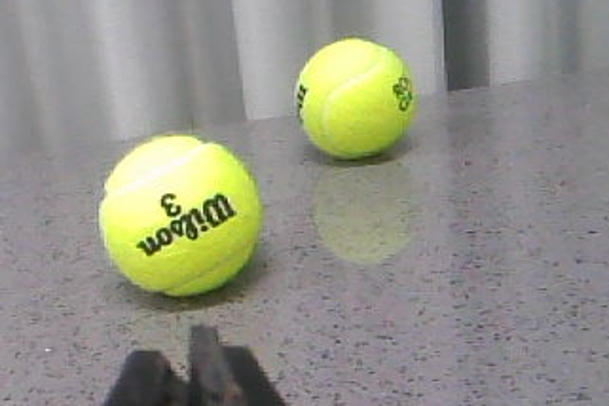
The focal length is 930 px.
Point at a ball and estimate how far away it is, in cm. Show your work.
Pixel: (179, 213)
Endpoints: (99, 215), (260, 215)
Size in the image = 260 - 99 = 161 px
Real size ≈ 6.7 cm
Depth = focal length * real size / size in the image = 930 * 6.7 / 161 = 38.7 cm
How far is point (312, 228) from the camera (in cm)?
45.3
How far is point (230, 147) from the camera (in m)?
0.62
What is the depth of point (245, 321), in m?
0.37
